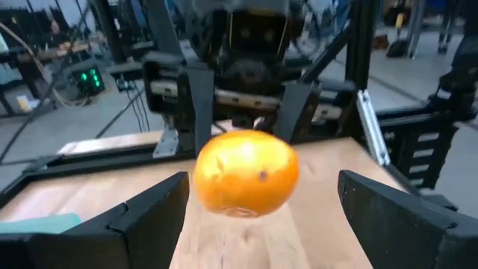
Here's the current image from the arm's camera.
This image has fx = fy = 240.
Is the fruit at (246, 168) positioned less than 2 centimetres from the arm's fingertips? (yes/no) yes
